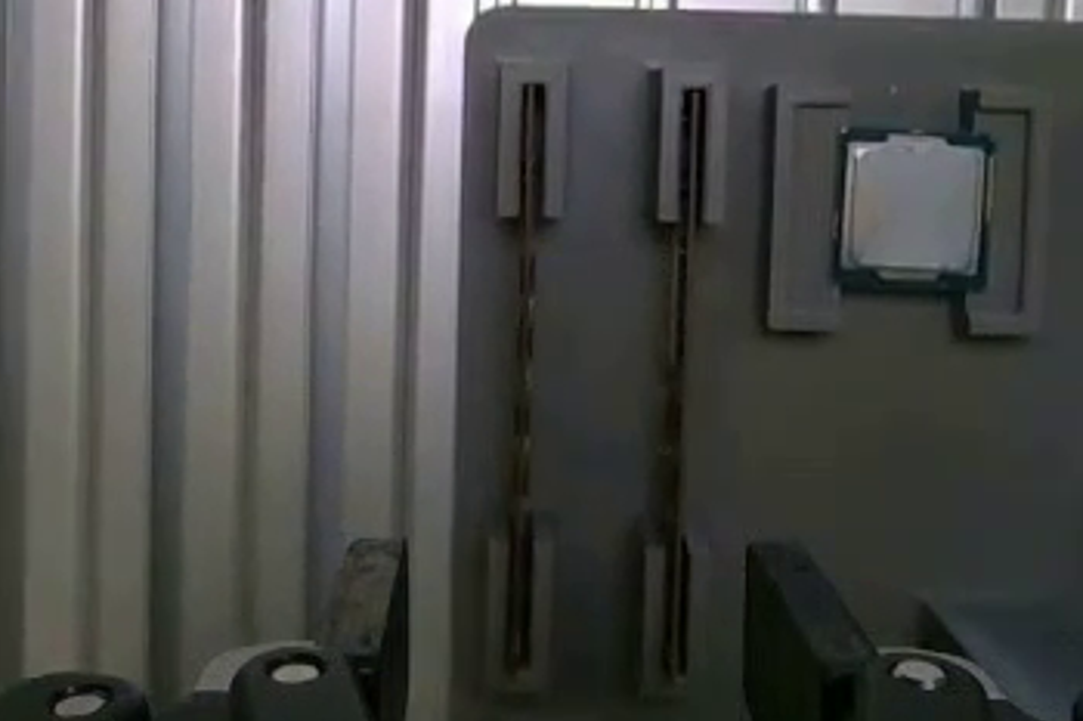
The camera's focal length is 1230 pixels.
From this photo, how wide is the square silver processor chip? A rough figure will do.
about 33 mm
